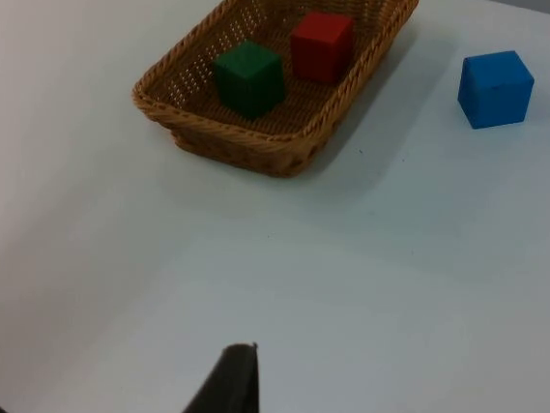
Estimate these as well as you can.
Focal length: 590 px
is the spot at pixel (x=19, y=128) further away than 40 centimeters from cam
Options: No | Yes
Yes
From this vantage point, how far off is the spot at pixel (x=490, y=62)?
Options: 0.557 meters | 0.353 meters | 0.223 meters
0.557 meters
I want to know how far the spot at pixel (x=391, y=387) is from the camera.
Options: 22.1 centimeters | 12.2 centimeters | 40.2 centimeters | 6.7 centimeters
40.2 centimeters
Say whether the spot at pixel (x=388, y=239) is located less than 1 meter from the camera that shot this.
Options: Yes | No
Yes
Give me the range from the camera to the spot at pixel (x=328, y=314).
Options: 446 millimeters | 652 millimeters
446 millimeters
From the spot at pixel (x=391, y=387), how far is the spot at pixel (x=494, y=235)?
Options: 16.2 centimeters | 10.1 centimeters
16.2 centimeters
